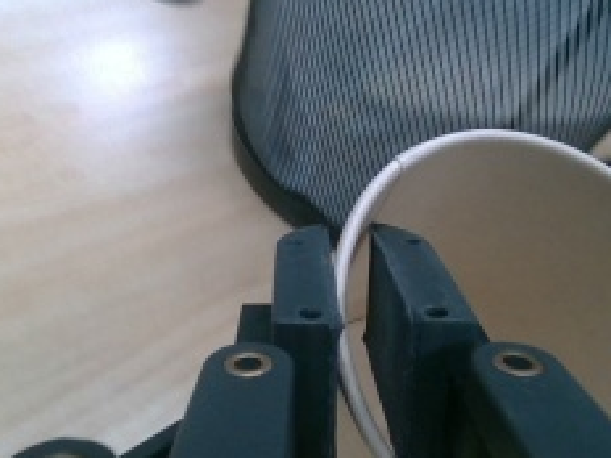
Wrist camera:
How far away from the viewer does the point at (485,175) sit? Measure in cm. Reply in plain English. The point at (485,175) lies at roughly 15.5cm from the camera.
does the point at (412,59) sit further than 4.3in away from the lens yes
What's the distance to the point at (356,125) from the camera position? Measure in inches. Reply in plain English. From the viewpoint of this photo, the point at (356,125) is 10.4in away.
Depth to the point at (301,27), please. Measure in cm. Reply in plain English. Looking through the camera, the point at (301,27) is about 25.3cm away.
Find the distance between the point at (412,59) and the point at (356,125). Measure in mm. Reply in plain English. The distance of the point at (412,59) from the point at (356,125) is about 42mm.
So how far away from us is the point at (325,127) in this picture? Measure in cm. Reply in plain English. Measured from the camera, the point at (325,127) is 27.3cm away.
